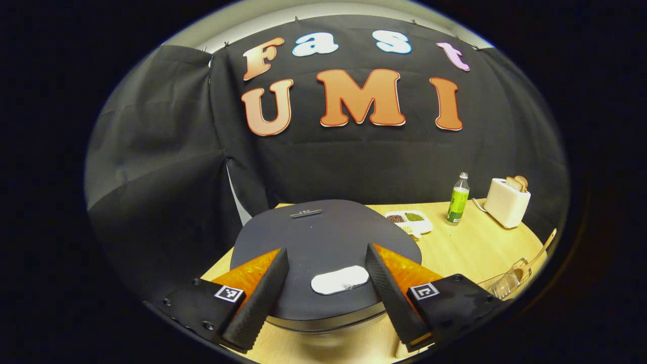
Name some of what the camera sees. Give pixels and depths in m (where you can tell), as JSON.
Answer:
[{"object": "wooden spoon", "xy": [546, 245]}, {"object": "rice cooker", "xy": [323, 253], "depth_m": 0.159}, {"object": "clear chopstick holder", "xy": [510, 283]}]

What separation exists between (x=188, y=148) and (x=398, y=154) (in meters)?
1.018

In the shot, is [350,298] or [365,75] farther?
[365,75]

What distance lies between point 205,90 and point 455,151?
147.4cm

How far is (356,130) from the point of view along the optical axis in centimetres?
64.0

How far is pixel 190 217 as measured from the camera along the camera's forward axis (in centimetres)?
58.4

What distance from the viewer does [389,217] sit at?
554mm

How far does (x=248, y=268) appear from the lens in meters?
0.098

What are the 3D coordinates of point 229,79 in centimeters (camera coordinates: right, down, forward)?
(-59.2, -74.4, 67.0)

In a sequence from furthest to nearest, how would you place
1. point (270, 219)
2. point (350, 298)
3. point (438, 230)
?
point (438, 230) > point (270, 219) > point (350, 298)

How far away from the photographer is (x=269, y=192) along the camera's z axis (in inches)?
37.90

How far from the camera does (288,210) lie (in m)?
0.285

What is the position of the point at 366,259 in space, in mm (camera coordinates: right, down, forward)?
(41, 82, 135)

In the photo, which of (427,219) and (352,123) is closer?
(427,219)

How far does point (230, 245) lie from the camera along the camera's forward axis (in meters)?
0.862

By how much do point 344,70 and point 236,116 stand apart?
2.181 ft

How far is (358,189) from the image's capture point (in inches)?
29.26

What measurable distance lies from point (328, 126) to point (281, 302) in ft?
2.272
